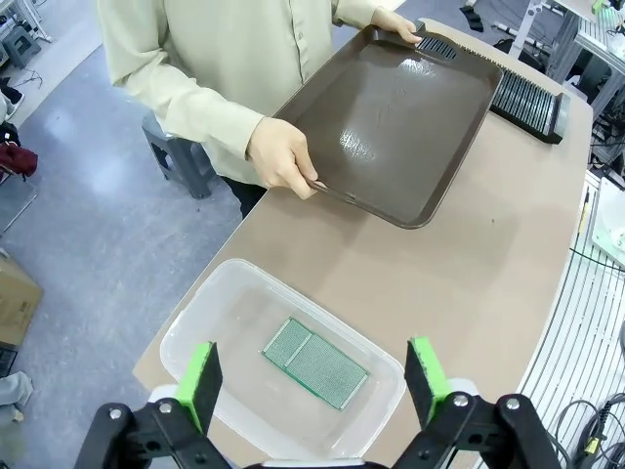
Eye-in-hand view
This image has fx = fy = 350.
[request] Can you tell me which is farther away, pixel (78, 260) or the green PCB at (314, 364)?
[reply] pixel (78, 260)
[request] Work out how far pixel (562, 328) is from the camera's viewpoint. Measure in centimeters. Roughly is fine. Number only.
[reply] 67
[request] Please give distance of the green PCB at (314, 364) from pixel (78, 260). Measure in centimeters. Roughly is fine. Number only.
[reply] 163
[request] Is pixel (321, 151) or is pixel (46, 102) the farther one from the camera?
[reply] pixel (46, 102)
